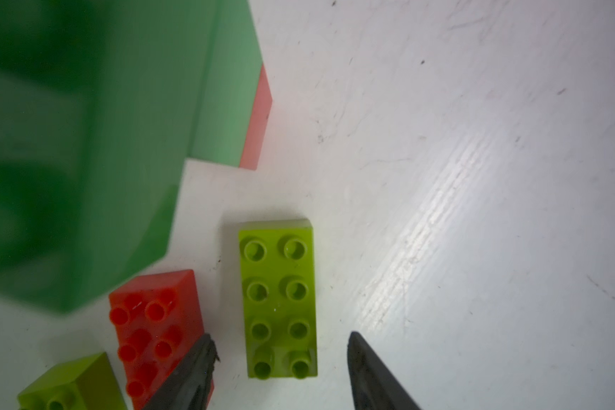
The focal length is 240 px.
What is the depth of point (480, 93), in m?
0.11
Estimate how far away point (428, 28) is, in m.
0.10
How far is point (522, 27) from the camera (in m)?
0.10
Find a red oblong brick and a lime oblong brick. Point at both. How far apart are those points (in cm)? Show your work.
Red oblong brick: at (156, 324), depth ~ 10.8 cm
Lime oblong brick: at (278, 298), depth ~ 10.0 cm
Gap across the image ~ 5.7 cm
Depth gap = 10.8 - 10.0 = 0.8 cm
Distance = sqrt(gap across the image**2 + depth gap**2) = sqrt(5.7**2 + 0.8**2) = 5.8 cm
